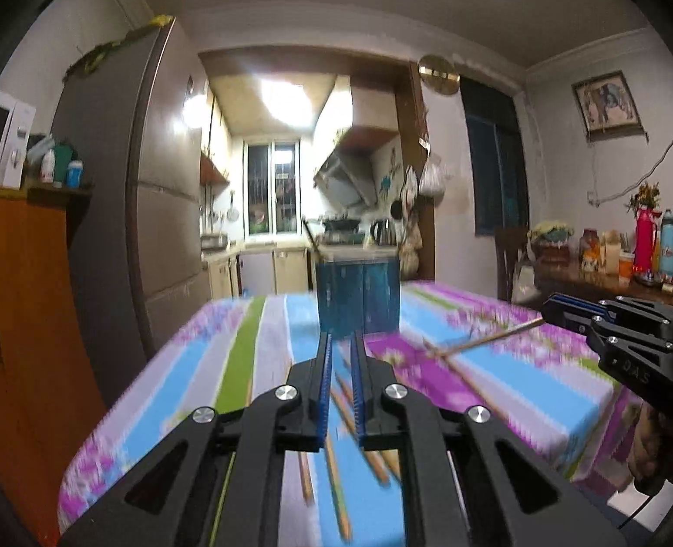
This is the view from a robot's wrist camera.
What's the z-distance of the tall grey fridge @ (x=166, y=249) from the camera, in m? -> approximately 0.795 metres
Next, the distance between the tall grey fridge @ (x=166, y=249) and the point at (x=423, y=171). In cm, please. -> approximately 140.0 centimetres
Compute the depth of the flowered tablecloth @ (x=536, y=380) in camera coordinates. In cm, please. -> approximately 24.7 centimetres
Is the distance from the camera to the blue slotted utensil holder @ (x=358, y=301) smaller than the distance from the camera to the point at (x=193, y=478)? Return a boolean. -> false
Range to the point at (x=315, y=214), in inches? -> approximately 138.9 inches
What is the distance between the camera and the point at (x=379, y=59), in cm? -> approximately 131.8 centimetres
